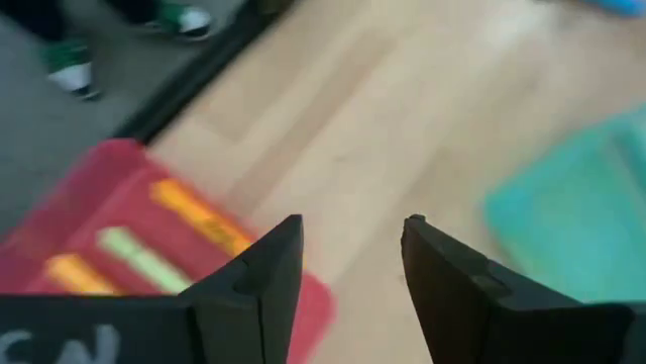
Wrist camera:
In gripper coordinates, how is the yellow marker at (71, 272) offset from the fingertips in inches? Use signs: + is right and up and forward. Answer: [-8, -4, 4]
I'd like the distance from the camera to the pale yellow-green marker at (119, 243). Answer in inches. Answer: 9
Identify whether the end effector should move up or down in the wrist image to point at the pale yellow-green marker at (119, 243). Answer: down
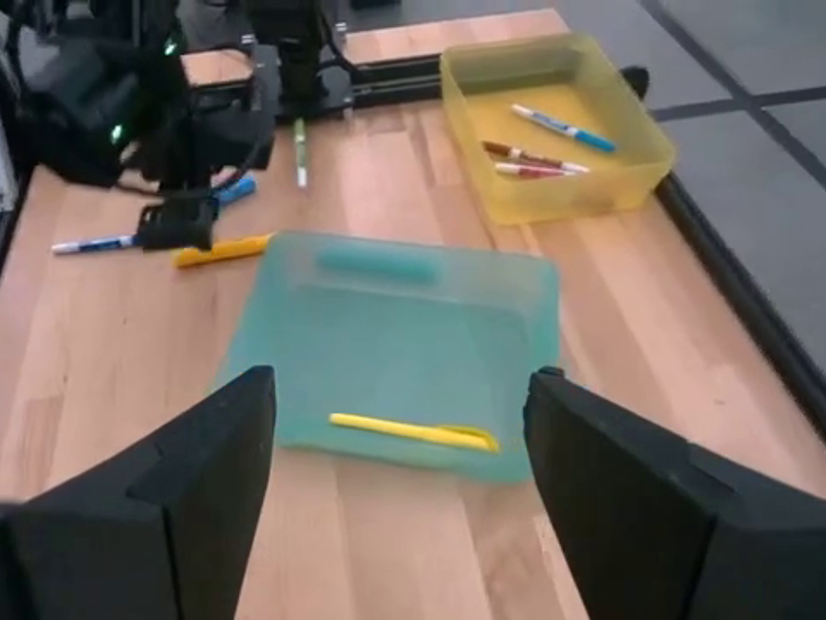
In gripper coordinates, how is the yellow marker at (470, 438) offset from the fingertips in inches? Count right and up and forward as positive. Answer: [3, -8, 11]
